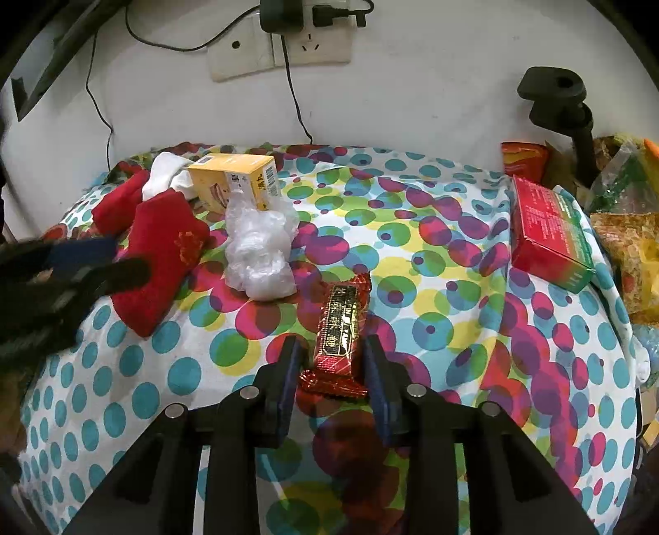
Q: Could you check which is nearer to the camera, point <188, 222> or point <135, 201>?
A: Point <188, 222>
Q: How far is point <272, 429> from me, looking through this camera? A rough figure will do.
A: 7 centimetres
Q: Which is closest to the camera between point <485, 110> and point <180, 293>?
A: Point <180, 293>
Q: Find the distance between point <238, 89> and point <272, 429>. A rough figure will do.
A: 34 centimetres
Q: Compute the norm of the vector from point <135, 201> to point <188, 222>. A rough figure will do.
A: 14 centimetres
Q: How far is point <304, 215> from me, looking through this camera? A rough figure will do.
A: 20 centimetres
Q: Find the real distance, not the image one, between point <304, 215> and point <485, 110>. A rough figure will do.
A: 24 centimetres
